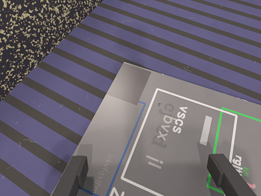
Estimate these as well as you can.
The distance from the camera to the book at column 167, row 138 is 0.157 m.
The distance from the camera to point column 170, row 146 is 0.153 m.
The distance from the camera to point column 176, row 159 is 0.148 m.
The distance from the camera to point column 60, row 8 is 0.401 m.
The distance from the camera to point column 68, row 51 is 0.223 m.
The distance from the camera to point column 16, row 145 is 0.167 m.
